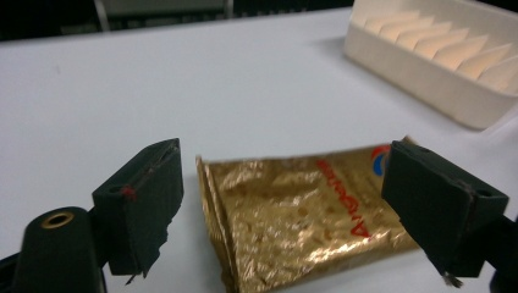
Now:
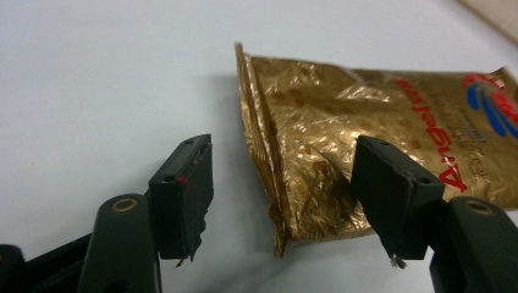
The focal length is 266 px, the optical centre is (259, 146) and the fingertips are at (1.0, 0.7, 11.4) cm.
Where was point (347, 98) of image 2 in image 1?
[279, 184]
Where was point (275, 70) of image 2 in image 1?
[226, 170]
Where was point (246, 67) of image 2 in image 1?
[205, 172]
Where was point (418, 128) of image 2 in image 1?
[332, 198]
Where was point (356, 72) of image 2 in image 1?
[288, 161]
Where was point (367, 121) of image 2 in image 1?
[293, 200]
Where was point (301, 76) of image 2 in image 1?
[246, 172]
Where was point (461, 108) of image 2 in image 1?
[366, 176]
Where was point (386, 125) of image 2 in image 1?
[308, 200]
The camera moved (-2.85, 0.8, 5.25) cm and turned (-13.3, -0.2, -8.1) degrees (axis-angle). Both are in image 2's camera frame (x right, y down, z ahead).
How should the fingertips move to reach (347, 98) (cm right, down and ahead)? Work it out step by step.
Same point in image 1: (279, 184)
Lens distortion: small
With the camera's turn undone = (279, 184) rotated by (13.3, 0.2, 8.1) degrees = (279, 125)
Parallax in x = 279 - 347 = -68 px
Pixels from centre = 279 - 259 = 20 px
Depth = (focal length * move right - pixels from centre * move ahead) / parallax = (266 * (-2.85) - 20 * 5.25) / (-68) = (-758.1 - 105) / (-68) = -863.1 / (-68) = 12.7 cm
Right of the camera = (x - centre x) * depth / focal length = (347 - 259) * 12.7 / 266 = 4.2 cm
Down from the camera = (y - centre y) * depth / focal length = (98 - 146) * 12.7 / 266 = -2.3 cm
From the fingertips = (right, down, depth) - fingertips = (4.2, -2.3, 12.7) - (1.0, 0.7, 11.4) = (3.2, -3.0, 1.3) cm
Would closing now pinch that exact spot? no
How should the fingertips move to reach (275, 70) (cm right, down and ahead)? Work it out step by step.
Same point in image 1: (226, 170)
Lens distortion: small
With the camera's turn undone = (226, 170) rotated by (13.3, 0.2, 8.1) degrees = (228, 103)
Parallax in x = 228 - 275 = -47 px
Pixels from centre = 228 - 259 = -31 px
Depth = (focal length * move right - pixels from centre * move ahead) / parallax = (266 * (-2.85) - (-31) * 5.25) / (-47) = (-758.1 - (-162.75)) / (-47) = -595.35 / (-47) = 12.7 cm
Right of the camera = (x - centre x) * depth / focal length = (275 - 259) * 12.7 / 266 = 0.8 cm
Down from the camera = (y - centre y) * depth / focal length = (70 - 146) * 12.7 / 266 = -3.6 cm
From the fingertips = (right, down, depth) - fingertips = (0.8, -3.6, 12.7) - (1.0, 0.7, 11.4) = (-0.2, -4.3, 1.3) cm
Would closing now pinch that exact spot? no
